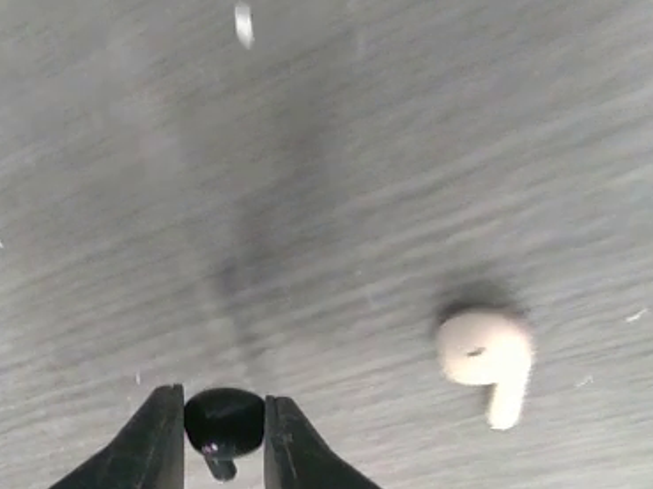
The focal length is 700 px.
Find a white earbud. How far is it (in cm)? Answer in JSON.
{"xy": [483, 342], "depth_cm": 14.1}
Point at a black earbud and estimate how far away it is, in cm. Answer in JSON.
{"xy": [223, 420], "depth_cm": 14.6}
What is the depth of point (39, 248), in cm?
16.7
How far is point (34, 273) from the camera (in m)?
0.171
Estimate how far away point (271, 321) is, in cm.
16.2
